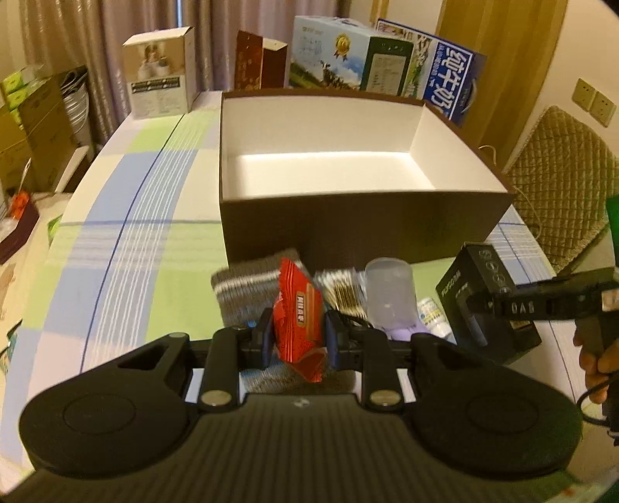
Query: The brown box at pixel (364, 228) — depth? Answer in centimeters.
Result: 26.3 cm
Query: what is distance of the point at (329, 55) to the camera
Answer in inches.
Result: 20.0 in
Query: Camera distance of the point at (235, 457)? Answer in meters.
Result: 0.042 m
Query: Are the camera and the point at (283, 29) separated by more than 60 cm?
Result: yes
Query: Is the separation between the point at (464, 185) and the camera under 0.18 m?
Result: no
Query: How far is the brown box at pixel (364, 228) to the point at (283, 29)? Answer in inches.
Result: 53.1 in
